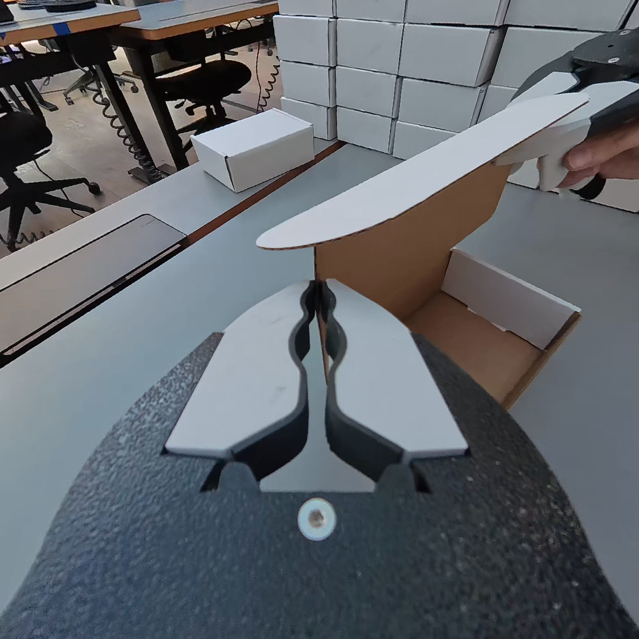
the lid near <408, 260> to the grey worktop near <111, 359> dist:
0.271 metres
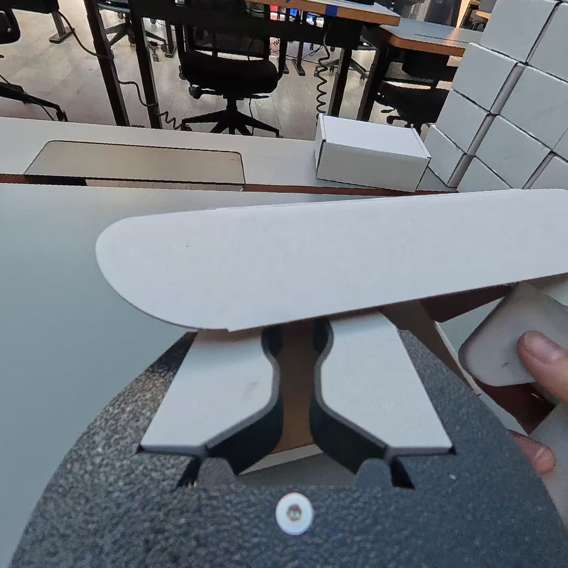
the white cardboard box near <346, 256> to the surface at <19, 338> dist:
0.255 metres
